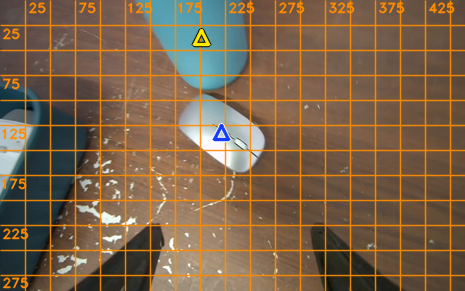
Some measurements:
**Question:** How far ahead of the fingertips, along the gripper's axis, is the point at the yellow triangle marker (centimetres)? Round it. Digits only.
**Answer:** 11

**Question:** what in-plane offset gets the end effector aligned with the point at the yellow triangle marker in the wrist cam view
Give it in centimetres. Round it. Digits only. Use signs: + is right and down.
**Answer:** (-3, -10)

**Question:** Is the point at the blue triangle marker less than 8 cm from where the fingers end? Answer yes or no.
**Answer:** No.

